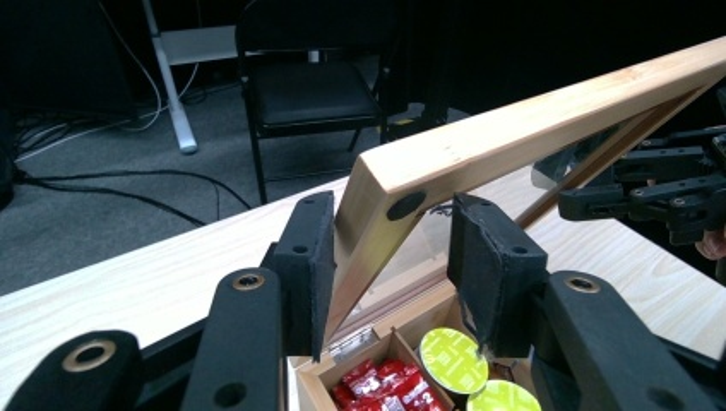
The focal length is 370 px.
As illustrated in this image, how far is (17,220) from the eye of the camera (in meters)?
1.293

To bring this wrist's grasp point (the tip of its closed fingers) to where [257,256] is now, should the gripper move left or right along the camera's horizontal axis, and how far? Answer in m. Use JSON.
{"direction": "left", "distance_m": 0.132}

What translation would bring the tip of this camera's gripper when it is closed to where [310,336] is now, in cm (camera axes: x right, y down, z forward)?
(-2.0, 2.0, -3.6)

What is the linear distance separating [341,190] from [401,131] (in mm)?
1316

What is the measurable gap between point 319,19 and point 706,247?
0.963m

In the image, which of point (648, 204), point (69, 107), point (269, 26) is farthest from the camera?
point (69, 107)

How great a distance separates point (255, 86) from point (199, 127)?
29.46 inches

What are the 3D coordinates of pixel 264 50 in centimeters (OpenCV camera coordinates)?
(-26.1, -41.2, 98.4)

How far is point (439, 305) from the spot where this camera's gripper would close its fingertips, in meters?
0.220

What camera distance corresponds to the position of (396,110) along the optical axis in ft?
5.325

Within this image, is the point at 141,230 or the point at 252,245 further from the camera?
the point at 141,230

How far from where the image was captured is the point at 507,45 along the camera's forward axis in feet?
4.873

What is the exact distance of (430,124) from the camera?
1777mm

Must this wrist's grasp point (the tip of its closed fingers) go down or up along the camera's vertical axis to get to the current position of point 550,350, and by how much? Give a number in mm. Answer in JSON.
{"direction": "down", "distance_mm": 19}

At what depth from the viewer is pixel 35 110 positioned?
164.5 centimetres

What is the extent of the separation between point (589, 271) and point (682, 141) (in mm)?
223

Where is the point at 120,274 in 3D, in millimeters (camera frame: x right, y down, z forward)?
(-263, 75, 401)

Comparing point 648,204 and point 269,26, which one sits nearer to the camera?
point 648,204

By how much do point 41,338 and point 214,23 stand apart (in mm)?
1900

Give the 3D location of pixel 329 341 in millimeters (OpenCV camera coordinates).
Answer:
(-24, 99, 271)

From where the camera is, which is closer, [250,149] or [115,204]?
[115,204]

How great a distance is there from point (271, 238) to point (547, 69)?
1.332 metres

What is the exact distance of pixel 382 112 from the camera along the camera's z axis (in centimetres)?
120.0

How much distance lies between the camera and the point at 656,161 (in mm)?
262

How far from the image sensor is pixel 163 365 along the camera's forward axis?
63 mm

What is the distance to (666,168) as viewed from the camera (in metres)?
0.262

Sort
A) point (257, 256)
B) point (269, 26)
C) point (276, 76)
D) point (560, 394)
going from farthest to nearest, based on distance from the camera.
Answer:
point (276, 76) → point (269, 26) → point (257, 256) → point (560, 394)
